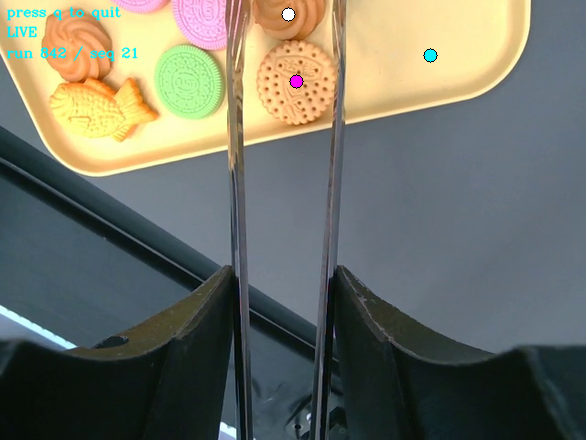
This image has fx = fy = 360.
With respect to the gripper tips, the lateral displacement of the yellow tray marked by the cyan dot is nine centimetres to the right.
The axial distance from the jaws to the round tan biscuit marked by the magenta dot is twelve centimetres.
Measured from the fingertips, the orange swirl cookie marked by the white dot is fifteen centimetres away.
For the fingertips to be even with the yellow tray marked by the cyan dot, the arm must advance thirteen centimetres.
